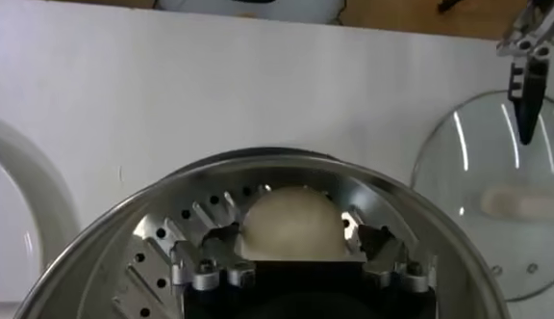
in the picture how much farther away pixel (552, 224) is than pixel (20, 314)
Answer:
11.0 inches
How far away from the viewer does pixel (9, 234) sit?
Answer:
13.5 inches
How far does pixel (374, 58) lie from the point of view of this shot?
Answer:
15.5 inches
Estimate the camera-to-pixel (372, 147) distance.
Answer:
15.7 inches
